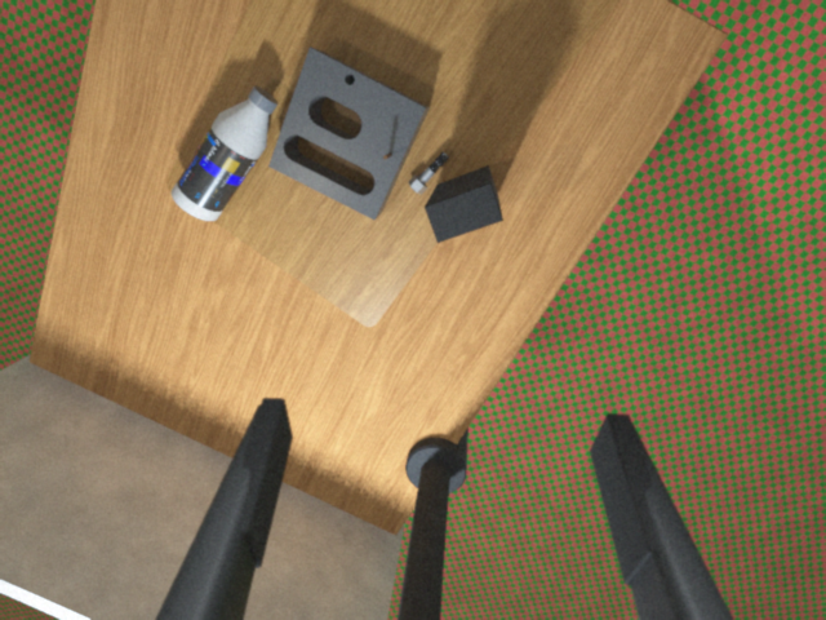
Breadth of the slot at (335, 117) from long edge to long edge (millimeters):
31mm
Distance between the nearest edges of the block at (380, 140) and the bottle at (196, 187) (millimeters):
17mm
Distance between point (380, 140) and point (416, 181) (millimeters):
66mm
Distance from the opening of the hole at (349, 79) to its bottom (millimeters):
19mm
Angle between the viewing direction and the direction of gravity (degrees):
23°
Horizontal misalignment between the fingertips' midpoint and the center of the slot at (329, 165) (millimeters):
159mm
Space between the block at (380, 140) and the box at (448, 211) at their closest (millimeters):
45mm
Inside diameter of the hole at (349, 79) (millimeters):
11mm
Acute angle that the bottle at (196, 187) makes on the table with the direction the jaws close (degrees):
52°
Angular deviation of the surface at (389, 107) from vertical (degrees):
90°
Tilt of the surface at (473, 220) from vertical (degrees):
90°
